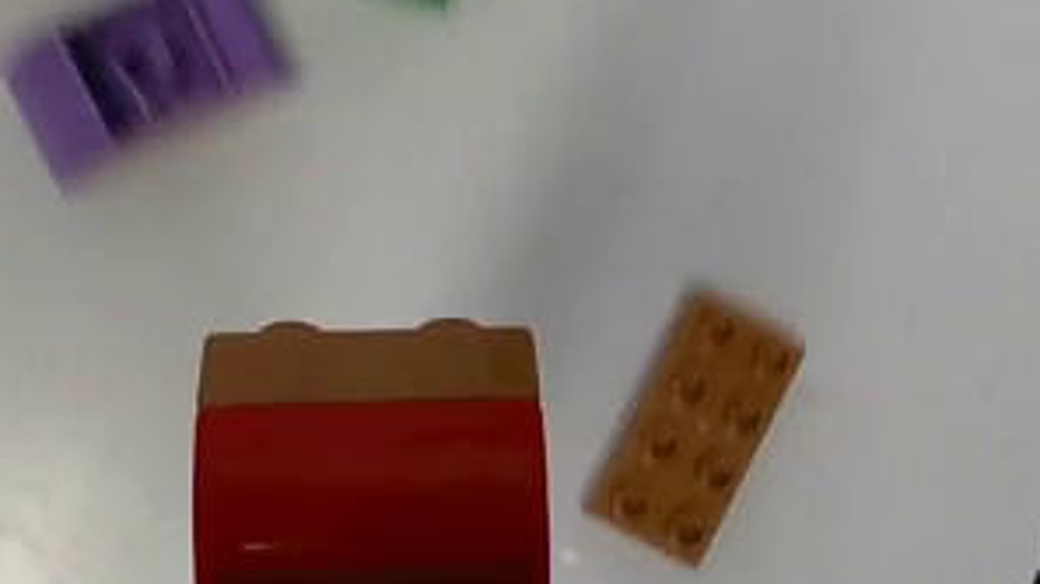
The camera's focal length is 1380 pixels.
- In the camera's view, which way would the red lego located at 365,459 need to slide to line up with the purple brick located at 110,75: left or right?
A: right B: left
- B
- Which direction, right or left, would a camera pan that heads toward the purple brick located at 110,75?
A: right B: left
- B
